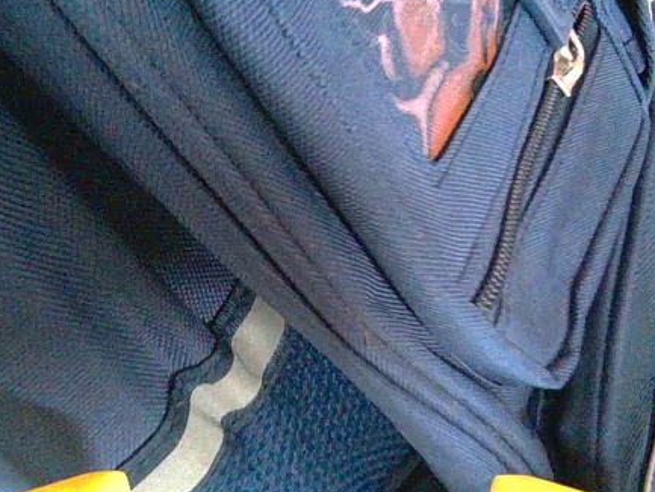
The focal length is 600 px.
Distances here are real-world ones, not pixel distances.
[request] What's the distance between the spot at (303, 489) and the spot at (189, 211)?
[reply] 0.07 m
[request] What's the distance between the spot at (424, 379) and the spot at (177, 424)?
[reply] 0.05 m
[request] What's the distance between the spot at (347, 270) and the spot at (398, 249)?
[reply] 0.01 m
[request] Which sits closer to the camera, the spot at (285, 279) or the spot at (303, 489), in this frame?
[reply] the spot at (285, 279)
